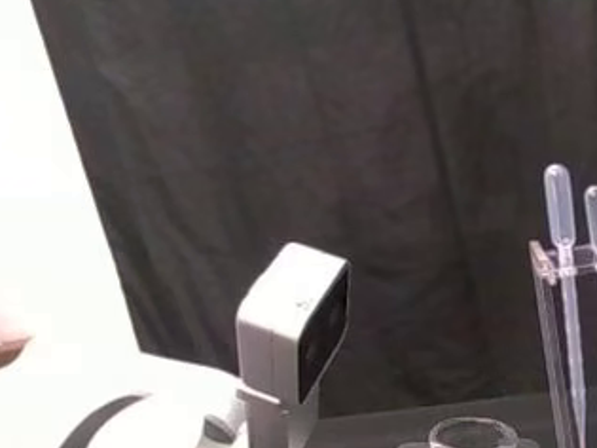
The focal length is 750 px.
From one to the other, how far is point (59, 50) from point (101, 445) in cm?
121.8

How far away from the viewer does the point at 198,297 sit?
145.1 centimetres

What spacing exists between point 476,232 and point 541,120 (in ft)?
0.673

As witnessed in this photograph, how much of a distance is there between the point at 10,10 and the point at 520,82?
5.908 feet

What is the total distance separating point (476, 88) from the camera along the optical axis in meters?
1.101

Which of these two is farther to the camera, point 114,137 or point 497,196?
point 114,137

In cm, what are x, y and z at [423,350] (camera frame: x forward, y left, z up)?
(124.9, -21.2, -21.3)

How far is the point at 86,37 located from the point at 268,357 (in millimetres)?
1291

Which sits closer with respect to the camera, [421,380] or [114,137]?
[421,380]

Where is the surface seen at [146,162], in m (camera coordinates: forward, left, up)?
(1.432, 0.272, 0.114)

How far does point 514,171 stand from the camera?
3.617 ft

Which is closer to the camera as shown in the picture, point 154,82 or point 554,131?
point 554,131

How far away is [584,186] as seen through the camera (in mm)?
1022

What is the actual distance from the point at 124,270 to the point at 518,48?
2.860 ft

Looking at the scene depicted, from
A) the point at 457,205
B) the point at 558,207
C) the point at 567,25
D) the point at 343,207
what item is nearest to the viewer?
the point at 558,207

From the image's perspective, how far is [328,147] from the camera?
1246 mm

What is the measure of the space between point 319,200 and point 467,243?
0.873ft

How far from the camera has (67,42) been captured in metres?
1.453

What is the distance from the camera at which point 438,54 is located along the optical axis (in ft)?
3.666

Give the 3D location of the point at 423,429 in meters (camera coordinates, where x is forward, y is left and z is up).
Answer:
(0.674, -0.114, -0.187)

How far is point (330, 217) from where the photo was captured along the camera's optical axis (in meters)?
1.276

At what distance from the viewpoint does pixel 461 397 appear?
4.051ft

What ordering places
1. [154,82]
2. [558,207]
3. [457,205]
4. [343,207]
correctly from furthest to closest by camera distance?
[154,82], [343,207], [457,205], [558,207]
